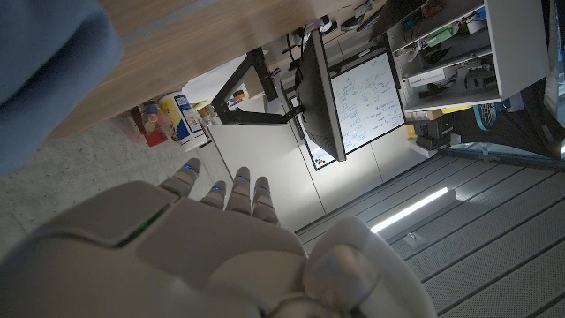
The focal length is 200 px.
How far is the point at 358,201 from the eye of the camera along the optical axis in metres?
2.438

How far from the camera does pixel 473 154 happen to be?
7.234 feet

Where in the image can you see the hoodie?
(44, 71)

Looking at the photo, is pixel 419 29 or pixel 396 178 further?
pixel 396 178

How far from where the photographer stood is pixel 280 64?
1.049m

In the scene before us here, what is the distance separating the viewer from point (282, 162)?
7.551 ft

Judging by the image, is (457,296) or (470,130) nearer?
(457,296)

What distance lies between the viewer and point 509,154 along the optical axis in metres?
1.930

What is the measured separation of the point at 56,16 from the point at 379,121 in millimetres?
2412

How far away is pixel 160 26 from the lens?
0.881 ft

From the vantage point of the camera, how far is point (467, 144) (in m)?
2.316

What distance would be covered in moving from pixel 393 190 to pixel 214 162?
82.22 inches

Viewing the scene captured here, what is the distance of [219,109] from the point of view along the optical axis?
28.60 inches

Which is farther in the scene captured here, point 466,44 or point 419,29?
point 419,29

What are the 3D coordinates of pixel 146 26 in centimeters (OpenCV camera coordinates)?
(-17.3, -16.7, 25.7)

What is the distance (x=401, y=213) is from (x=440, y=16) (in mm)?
1577

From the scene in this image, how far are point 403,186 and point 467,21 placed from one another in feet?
5.130

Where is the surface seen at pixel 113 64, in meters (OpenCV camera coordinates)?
(-0.153, -0.085, 0.181)
